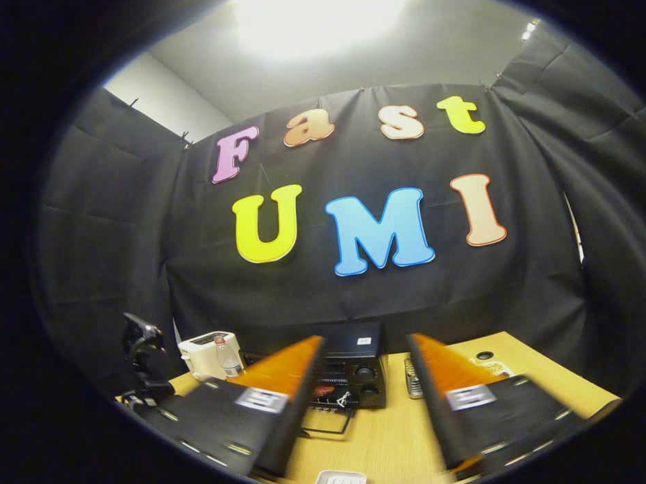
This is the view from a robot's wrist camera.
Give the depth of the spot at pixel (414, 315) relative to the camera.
The camera is 25.7 inches from the spot at pixel (414, 315).
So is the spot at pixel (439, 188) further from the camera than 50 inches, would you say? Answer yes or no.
no
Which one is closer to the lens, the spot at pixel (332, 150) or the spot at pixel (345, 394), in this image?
The spot at pixel (345, 394), it seems.
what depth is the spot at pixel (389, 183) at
About 29.4 inches from the camera.
